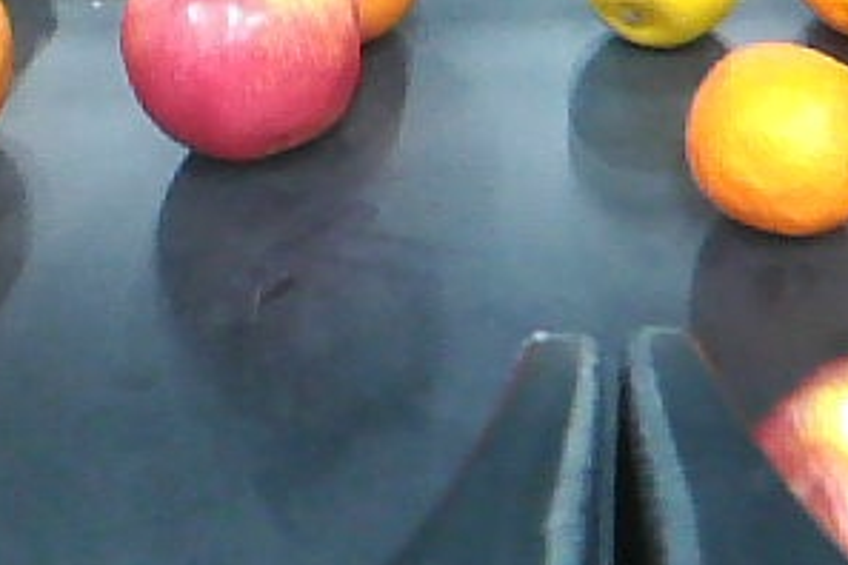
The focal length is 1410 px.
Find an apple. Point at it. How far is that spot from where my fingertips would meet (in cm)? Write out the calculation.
Where the fingertips would meet: at (605, 442), depth ≈ 12.0 cm
Apple: at (238, 29), depth ≈ 53.3 cm
Ahead = object depth - fingertip depth = 53.3 - 12.0 = 41.3 cm
Right of the fingertips ≈ -13.8 cm
Down from the fingertips ≈ -5.3 cm
Straight-line distance = √(ahead² + right² + down²) = √(41.3² + (-13.8)² + (-5.3)²) = 43.9 cm
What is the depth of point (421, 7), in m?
0.705
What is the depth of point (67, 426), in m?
0.459
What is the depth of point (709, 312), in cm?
50.3
